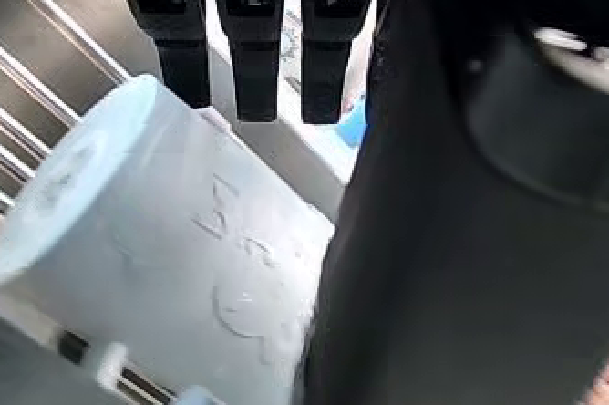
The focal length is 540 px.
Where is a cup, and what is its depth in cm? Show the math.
Pixel: (146, 236)
Endpoints: (129, 357), (250, 151)
Apparent size = sqrt((250 - 129)**2 + (357 - 151)**2) = 239 px
Real size ~ 5.5 cm
Distance from the camera = focal length * real size / apparent size = 540 * 5.5 / 239 = 12.4 cm
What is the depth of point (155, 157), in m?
0.12
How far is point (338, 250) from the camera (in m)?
0.07
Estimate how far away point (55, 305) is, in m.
0.11
